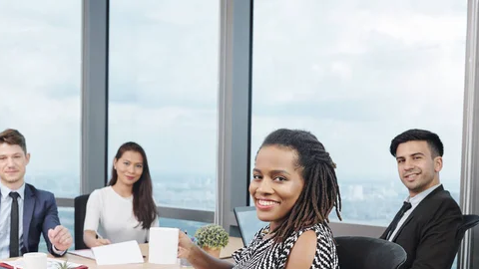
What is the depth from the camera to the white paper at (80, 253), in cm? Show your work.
Edges: (68, 251), (94, 255)
Physical size parallel to the image plane ≈ 13.0 cm
Size in the image = √((94 - 68)² + (255 - 251)²) = 26 px
Focal length ≈ 540 px
Distance from the camera = focal length × physical size / size in the image = 540 × 13.0 / 26 = 270.0 cm
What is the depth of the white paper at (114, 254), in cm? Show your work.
Edges: (94, 258), (140, 250)
Physical size parallel to the image plane ≈ 22.8 cm
Size in the image = √((140 - 94)² + (258 - 250)²) = 47 px
Distance from the camera = focal length × physical size / size in the image = 540 × 22.8 / 47 = 262.0 cm
